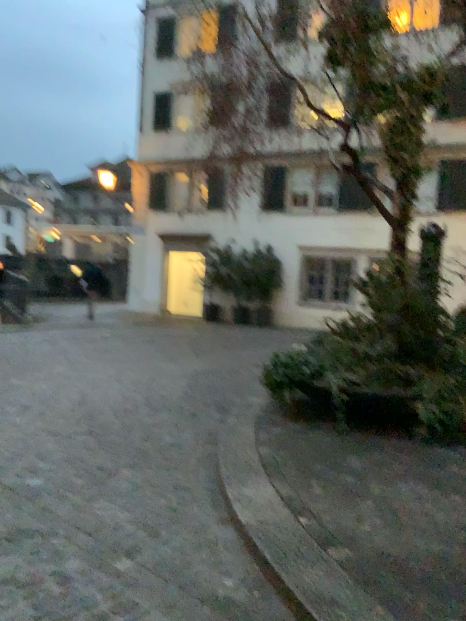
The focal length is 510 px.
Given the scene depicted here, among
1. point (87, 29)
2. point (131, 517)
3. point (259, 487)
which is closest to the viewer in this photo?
point (131, 517)

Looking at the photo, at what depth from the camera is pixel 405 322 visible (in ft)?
15.9

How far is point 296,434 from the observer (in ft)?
14.0

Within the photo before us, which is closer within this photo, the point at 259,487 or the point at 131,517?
the point at 131,517

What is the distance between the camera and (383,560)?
2279mm

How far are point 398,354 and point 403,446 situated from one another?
1047 millimetres

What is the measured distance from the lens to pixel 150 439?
13.7 ft

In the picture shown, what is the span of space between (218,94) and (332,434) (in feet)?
9.76

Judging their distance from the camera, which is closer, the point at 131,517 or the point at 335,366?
the point at 131,517

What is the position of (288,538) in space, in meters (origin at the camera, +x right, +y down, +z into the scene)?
(0.27, 1.12, 2.44)

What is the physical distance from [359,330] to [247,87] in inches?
95.7

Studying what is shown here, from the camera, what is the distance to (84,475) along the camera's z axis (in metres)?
3.47

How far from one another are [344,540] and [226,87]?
137 inches

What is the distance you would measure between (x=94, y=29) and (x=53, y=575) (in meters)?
4.16

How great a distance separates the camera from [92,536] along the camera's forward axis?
2.62 m

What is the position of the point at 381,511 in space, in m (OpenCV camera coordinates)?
(0.80, 1.11, 2.75)

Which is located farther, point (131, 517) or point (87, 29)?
point (87, 29)

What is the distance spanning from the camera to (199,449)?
4.04 metres

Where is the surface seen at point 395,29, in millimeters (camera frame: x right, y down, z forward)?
(999, -1677, 3143)

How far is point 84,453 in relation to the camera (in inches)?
151

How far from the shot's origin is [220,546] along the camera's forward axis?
8.43ft

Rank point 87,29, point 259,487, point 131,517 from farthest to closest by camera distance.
point 87,29
point 259,487
point 131,517

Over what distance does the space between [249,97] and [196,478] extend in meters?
3.07
